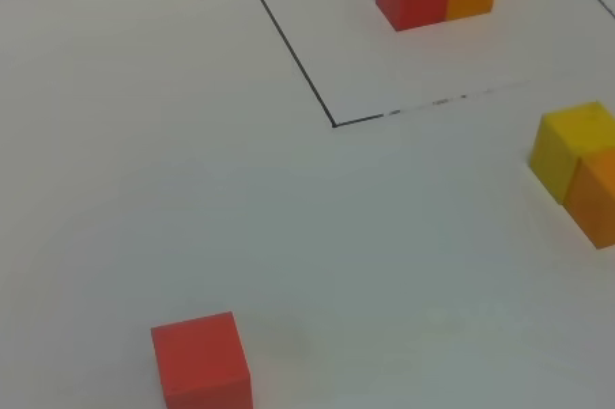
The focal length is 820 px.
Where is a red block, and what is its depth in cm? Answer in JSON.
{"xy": [200, 352], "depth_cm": 38.7}
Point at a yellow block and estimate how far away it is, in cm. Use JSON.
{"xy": [584, 129], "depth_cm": 48.5}
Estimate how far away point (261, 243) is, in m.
0.482
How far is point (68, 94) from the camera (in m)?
0.556
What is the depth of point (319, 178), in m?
0.516
